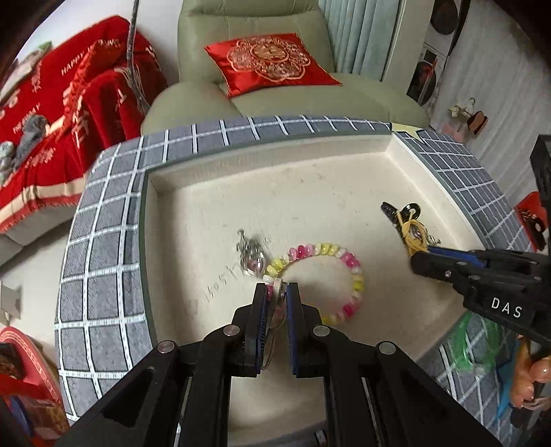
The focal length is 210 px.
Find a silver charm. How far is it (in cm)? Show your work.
Pixel: (249, 249)
Opposite edges: (239, 256), (263, 251)
Size in pixels = sqrt((263 - 239)**2 + (256 - 251)**2) = 25 px
Physical size ~ 1.7 cm
Distance from the camera = focal length * physical size / size in pixels = 210 * 1.7 / 25 = 14.3 cm
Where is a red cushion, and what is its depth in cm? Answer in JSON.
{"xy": [255, 62], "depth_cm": 54.3}
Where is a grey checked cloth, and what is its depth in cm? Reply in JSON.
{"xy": [121, 340], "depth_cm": 11.0}
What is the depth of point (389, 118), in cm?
54.9
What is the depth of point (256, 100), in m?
0.525
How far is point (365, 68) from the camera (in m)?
0.769
